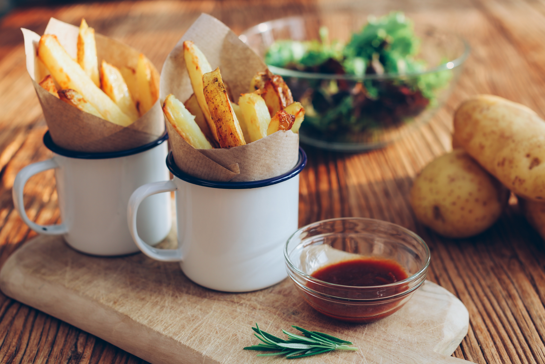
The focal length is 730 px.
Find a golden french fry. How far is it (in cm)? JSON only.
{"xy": [197, 78], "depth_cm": 44.5}
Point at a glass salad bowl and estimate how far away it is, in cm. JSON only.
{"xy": [360, 75], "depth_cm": 68.2}
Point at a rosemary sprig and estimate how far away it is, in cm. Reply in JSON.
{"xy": [297, 343], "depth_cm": 42.0}
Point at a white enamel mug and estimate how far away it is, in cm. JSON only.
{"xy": [227, 228], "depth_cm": 44.8}
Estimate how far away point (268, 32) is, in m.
0.800
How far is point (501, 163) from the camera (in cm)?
52.0
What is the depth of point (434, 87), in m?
0.686
